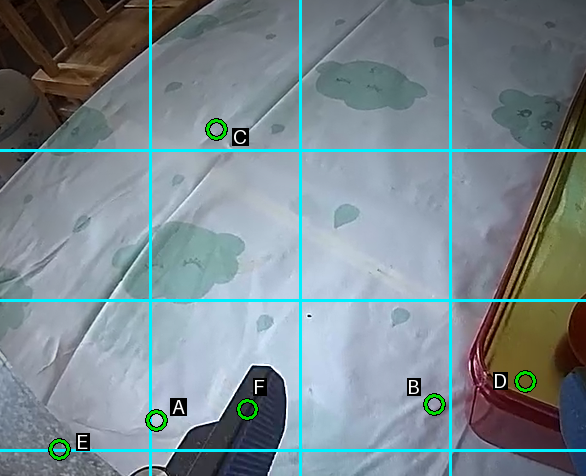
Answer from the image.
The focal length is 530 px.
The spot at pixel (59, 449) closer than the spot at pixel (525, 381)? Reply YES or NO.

NO

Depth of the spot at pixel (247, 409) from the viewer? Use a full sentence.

Along the camera's viewing axis, the spot at pixel (247, 409) is 3.9 inches out.

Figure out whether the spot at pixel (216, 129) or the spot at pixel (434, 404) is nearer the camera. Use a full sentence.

Of the spot at pixel (434, 404) and the spot at pixel (216, 129), nearest the camera position is the spot at pixel (434, 404).

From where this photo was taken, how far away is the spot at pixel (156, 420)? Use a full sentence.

The z-distance from the camera to the spot at pixel (156, 420) is 8.1 inches.

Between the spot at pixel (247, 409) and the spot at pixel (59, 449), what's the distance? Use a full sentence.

The spot at pixel (247, 409) and the spot at pixel (59, 449) are 39.0 inches apart.

